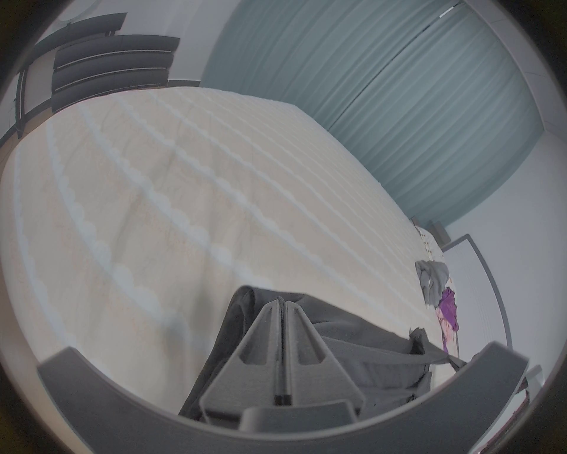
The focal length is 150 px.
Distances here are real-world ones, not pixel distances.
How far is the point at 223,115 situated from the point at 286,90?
4.145 ft

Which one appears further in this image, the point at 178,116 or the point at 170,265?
the point at 178,116

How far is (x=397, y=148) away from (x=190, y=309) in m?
1.576

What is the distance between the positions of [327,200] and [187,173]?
0.278m

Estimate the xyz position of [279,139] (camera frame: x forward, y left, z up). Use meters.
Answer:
(0.383, 0.010, 0.237)

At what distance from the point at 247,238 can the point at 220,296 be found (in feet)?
0.236

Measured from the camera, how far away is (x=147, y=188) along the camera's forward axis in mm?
131

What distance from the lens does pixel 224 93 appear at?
40.5cm

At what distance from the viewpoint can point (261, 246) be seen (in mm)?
180

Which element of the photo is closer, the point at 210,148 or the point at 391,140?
the point at 210,148

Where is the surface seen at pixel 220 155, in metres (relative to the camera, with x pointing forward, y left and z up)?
(0.223, 0.102, 0.115)

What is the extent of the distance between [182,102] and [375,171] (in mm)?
1467

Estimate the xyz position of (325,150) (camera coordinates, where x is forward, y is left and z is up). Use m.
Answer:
(0.593, -0.179, 0.320)

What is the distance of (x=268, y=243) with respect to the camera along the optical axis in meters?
0.188

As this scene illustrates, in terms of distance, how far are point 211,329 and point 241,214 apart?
130mm

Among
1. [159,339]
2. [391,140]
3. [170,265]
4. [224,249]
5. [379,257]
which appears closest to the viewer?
[159,339]

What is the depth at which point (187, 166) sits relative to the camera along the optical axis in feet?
0.580

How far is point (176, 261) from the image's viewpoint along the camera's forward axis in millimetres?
119

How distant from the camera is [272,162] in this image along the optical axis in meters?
0.296

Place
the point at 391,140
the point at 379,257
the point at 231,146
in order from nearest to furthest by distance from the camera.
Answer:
1. the point at 231,146
2. the point at 379,257
3. the point at 391,140

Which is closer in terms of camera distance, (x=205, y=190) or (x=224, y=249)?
(x=224, y=249)

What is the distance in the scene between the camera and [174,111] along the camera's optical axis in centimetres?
21.9

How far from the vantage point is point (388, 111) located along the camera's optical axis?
0.884 metres
